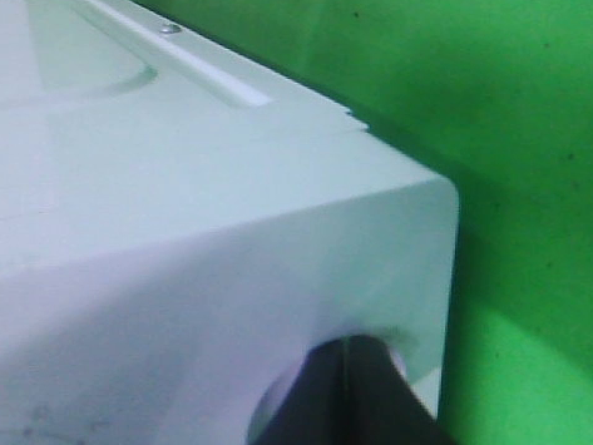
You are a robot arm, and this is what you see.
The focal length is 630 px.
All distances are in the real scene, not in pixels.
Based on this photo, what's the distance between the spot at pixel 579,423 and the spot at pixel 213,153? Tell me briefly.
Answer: About 8.8 cm apart.
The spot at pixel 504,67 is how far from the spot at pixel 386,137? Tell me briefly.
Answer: Around 4.2 cm.
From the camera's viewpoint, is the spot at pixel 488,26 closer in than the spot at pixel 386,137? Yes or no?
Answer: Yes.
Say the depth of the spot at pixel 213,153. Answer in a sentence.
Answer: Its depth is about 11.5 cm.
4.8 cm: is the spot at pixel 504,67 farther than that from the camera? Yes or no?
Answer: Yes.
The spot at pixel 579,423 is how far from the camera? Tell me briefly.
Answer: 12.1 cm or so.
